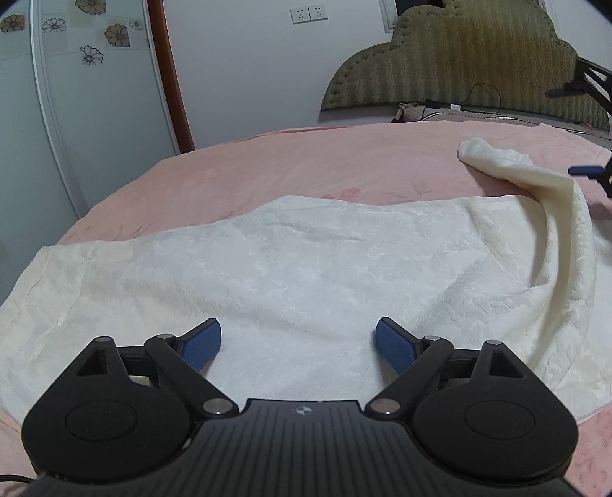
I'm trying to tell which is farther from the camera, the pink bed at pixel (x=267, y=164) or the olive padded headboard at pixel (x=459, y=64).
olive padded headboard

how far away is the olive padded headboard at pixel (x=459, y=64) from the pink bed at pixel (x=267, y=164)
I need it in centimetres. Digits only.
137.6

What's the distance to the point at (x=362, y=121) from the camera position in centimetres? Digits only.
138.1

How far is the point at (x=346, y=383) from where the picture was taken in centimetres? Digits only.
12.7

